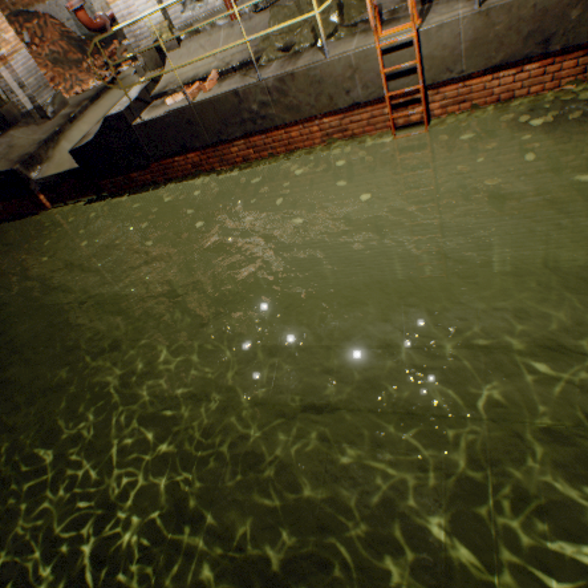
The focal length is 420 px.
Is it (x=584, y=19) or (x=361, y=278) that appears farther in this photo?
(x=361, y=278)

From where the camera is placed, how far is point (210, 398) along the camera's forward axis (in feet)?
29.4

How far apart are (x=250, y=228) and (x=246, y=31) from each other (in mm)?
3423

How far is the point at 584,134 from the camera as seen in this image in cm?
598

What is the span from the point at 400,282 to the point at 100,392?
7639 mm

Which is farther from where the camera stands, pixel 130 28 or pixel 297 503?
pixel 130 28

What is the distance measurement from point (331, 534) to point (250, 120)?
6.59 metres

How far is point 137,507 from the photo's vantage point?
797cm

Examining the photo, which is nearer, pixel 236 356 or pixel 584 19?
pixel 584 19

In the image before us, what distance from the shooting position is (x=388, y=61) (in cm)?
564

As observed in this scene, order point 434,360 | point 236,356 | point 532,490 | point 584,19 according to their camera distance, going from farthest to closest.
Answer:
1. point 236,356
2. point 434,360
3. point 532,490
4. point 584,19

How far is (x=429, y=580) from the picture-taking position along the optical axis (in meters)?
6.00

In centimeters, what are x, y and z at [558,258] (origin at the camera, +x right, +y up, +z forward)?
(423, 58, 749)

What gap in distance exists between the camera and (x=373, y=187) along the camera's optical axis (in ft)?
23.4

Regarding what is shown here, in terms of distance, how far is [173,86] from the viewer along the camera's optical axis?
7307 mm

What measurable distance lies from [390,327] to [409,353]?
617mm

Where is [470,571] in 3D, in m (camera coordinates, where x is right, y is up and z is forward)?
(2.27, -3.63, 5.87)

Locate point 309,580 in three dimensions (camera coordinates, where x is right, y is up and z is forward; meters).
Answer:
(0.21, -4.29, 6.41)

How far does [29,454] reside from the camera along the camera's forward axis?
9.56 metres

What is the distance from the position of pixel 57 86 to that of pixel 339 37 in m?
9.85

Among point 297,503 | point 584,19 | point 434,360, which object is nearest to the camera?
point 584,19

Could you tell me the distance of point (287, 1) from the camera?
711 cm

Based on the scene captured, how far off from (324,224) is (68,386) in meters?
8.01
